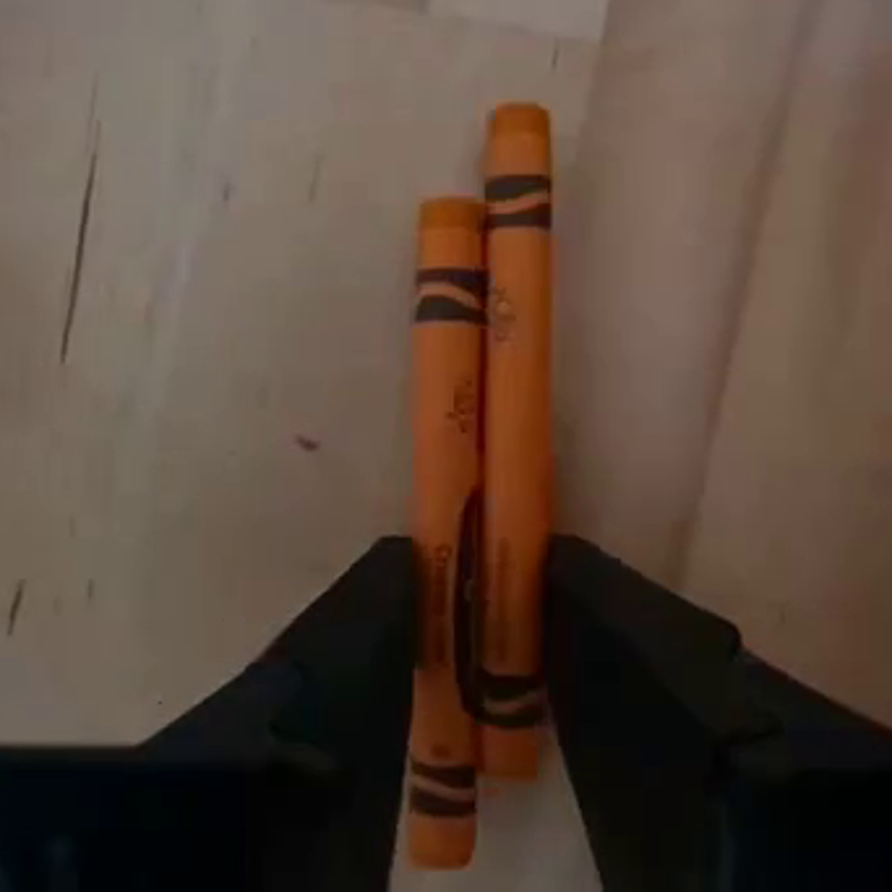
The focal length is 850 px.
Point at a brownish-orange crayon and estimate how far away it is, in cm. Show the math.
Position in the image: (520, 126)
Endpoints: (512, 776), (522, 105)
Apparent size = √((522 - 512)² + (776 - 105)²) = 671 px
Real size ≈ 7.7 cm
Distance = focal length · real size / apparent size = 850 · 7.7 / 671 = 9.8 cm
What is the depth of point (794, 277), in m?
0.102
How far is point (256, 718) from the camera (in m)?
0.060
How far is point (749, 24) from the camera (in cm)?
10.2
